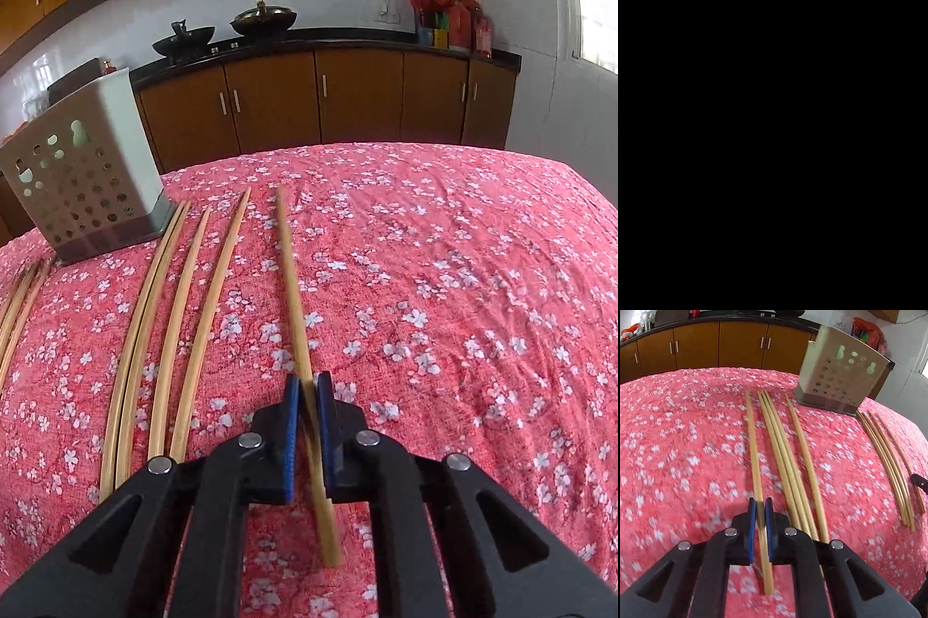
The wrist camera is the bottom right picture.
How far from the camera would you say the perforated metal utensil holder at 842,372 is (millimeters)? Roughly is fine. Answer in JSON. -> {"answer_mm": 184}
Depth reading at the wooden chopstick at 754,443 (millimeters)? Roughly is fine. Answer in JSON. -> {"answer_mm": 164}
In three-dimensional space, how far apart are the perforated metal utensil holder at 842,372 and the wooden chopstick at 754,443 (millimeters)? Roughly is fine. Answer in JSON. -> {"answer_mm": 177}
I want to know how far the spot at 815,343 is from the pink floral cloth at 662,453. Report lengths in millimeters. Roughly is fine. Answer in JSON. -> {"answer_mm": 246}
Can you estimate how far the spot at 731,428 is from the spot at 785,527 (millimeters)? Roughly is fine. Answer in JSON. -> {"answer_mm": 132}
